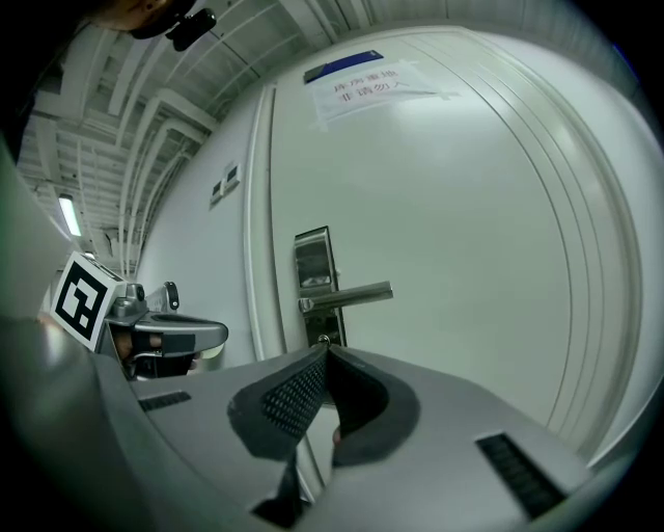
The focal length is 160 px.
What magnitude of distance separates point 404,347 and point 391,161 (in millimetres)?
311

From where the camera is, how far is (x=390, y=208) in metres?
0.236

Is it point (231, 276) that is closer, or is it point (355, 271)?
point (355, 271)

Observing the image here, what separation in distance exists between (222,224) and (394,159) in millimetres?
553

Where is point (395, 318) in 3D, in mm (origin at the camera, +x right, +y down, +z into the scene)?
(95, 76, 219)

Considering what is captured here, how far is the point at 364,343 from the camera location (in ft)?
0.760

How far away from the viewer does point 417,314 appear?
0.208 meters

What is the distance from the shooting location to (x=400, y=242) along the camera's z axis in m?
0.227

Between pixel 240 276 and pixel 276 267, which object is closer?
pixel 276 267

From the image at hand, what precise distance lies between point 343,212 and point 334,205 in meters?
0.025

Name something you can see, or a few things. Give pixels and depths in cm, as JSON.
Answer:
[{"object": "handle", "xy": [349, 297], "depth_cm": 18.4}, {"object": "keyhole", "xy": [323, 338], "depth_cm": 25.0}]

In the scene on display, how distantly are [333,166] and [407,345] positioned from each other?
345 mm

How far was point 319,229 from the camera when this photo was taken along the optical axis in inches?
10.93

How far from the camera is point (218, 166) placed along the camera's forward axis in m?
0.567

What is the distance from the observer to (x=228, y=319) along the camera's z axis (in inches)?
16.50

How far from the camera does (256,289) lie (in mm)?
349

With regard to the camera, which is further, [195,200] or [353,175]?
[195,200]

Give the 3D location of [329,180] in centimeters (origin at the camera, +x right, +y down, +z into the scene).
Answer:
(-0.6, -17.0, 28.3)
